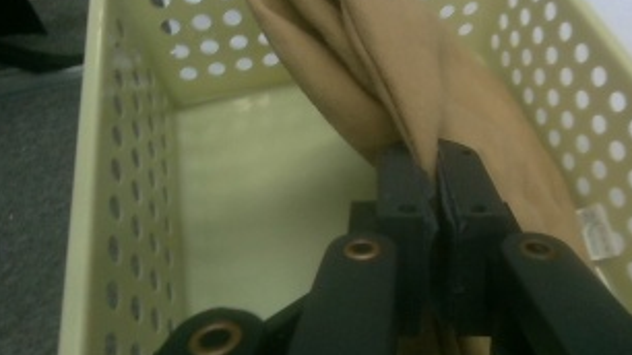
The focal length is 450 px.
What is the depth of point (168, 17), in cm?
21.3
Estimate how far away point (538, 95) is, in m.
0.238
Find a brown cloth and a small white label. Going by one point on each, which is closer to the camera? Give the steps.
Brown cloth: pixel (397, 83), depth ≈ 10.9 cm
Small white label: pixel (597, 234), depth ≈ 20.9 cm
Comparison: 10.9 < 20.9
Closer: brown cloth
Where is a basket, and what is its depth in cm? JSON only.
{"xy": [224, 178], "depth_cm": 23.2}
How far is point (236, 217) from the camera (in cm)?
22.1
